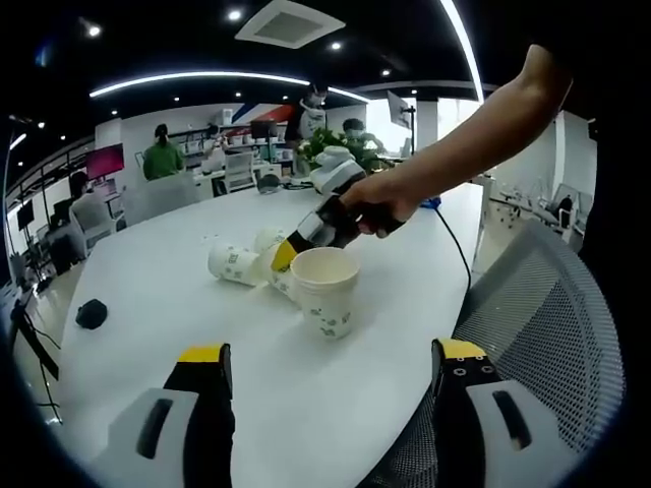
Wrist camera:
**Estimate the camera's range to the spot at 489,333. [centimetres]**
~21.8 centimetres

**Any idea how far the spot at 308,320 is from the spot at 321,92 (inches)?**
~67.9 inches

